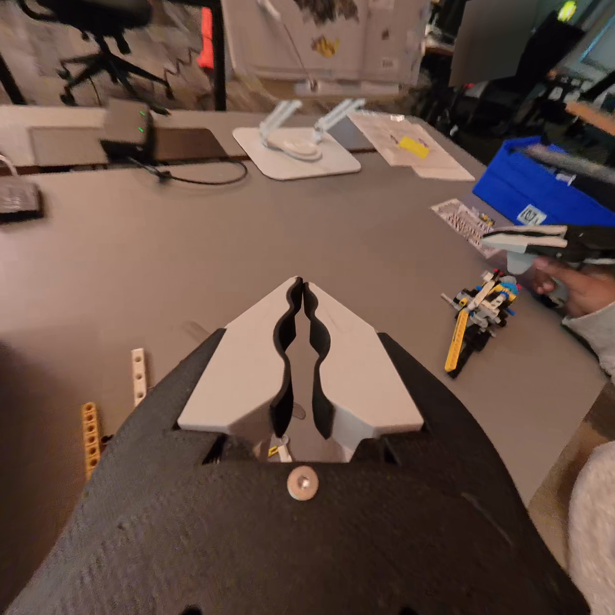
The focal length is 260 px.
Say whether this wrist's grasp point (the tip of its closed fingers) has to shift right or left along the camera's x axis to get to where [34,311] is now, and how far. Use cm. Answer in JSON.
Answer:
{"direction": "left", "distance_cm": 24.7}

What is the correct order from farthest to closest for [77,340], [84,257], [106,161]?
[106,161]
[84,257]
[77,340]

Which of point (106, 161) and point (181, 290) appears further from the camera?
point (106, 161)

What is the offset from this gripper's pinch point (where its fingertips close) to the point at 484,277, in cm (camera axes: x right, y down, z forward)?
(25.1, -2.8, 21.3)

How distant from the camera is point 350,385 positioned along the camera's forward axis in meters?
0.075

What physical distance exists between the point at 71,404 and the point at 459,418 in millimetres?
267

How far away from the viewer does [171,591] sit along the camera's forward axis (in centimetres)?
3.8

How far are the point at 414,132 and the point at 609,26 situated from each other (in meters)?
7.451

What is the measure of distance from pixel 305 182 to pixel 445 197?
31.8 cm

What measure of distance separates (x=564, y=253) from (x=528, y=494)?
0.294 metres

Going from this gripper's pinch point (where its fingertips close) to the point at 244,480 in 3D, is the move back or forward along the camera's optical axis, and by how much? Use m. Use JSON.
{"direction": "back", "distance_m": 0.102}

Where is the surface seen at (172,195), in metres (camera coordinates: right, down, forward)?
(-0.189, -0.156, 0.359)

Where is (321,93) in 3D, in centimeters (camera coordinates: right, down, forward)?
(1.8, -27.9, 33.6)

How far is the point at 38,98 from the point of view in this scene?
5.172ft

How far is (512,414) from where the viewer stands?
29.4 cm

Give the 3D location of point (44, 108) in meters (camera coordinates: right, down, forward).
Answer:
(-0.407, -0.307, 0.398)

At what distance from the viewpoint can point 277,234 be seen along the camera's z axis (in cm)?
36.8

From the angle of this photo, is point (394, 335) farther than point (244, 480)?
Yes

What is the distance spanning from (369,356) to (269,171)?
449 mm

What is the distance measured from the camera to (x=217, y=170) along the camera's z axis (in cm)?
41.8

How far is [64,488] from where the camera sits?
0.575ft

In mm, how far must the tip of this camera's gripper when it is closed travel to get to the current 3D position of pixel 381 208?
383

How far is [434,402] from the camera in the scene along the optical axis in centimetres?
7.0

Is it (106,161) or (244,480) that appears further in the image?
(106,161)

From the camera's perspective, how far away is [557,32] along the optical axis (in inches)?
64.17

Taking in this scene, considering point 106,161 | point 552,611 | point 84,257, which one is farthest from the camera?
point 106,161

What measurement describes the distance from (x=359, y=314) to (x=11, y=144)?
1.665ft
